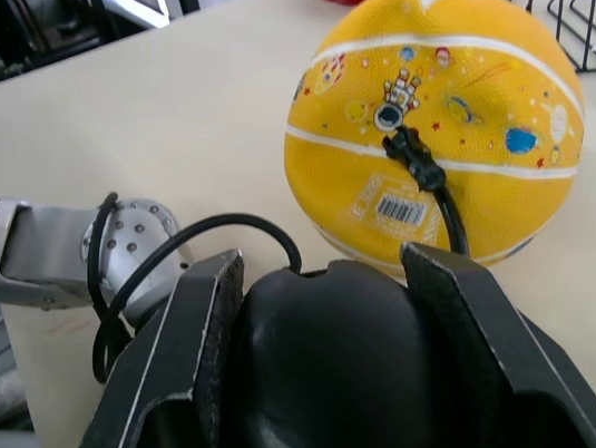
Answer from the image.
Estimate, in the real 3D scene, the distance from the spot at pixel (20, 280) to the spot at pixel (369, 276). Measure in centimeters. Format: JSON Answer: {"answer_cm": 23.4}
distance camera the spot at pixel (431, 203)
Measure in centimeters. Format: JSON Answer: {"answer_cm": 22.0}
Compute the norm of the vector from the spot at pixel (476, 35) to the spot at pixel (422, 17). Measure in centimeters. Format: JSON Answer: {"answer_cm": 2.5}
